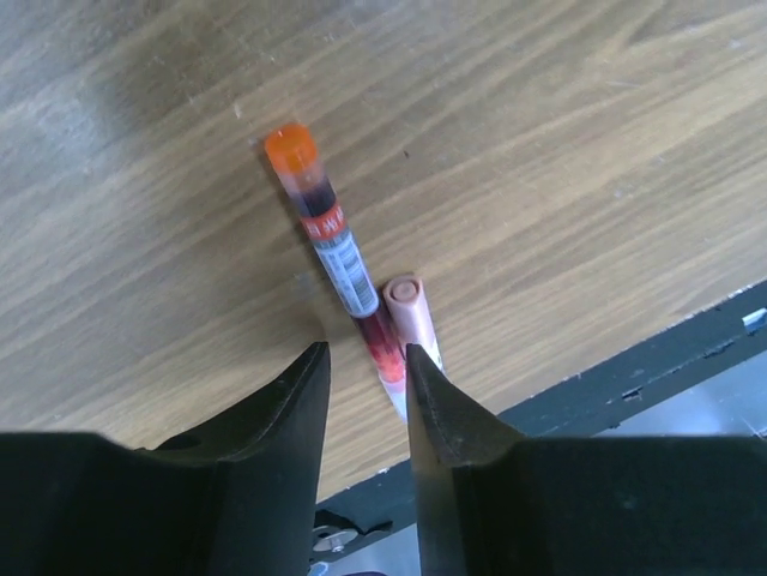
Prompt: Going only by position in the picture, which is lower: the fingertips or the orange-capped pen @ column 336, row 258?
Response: The fingertips

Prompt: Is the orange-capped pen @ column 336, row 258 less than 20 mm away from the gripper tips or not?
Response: No

